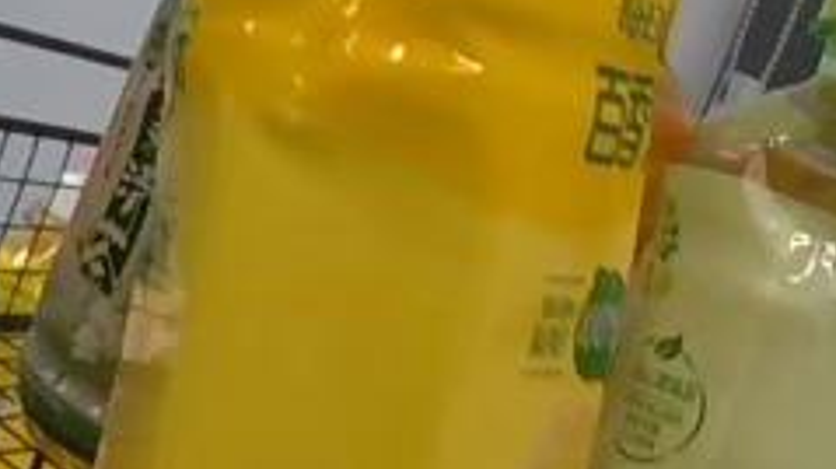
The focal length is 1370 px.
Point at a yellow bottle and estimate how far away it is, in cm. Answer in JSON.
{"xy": [428, 1], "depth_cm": 12.7}
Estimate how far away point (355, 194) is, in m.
0.13
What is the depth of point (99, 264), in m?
0.27
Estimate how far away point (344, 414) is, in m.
0.13
